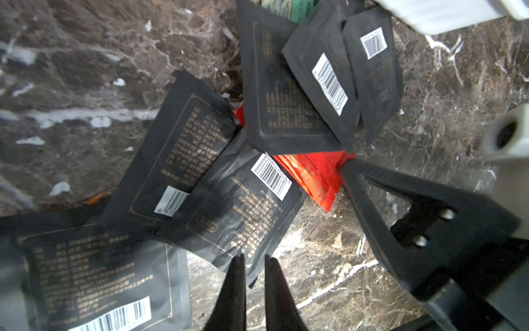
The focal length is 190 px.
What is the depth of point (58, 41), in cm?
8.3
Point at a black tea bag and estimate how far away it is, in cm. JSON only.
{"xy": [287, 127], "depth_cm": 11.1}
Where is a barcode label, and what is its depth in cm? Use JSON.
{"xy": [267, 170], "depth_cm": 13.1}
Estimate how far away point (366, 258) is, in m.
0.202
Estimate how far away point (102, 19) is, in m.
0.088
